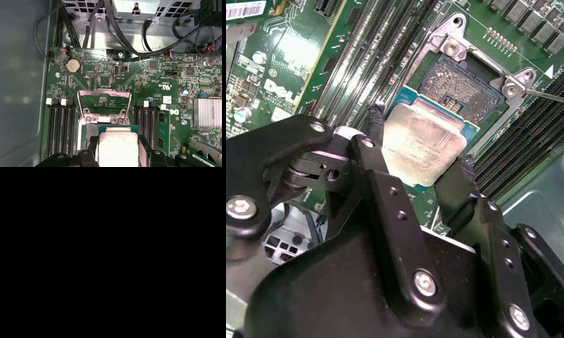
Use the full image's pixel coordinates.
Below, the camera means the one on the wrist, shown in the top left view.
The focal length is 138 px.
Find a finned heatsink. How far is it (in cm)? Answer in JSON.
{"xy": [208, 112], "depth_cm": 19.8}
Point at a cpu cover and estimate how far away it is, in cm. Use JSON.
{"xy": [104, 92], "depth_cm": 20.3}
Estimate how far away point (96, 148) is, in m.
0.122
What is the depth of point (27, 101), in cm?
16.5
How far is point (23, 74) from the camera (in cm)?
15.5
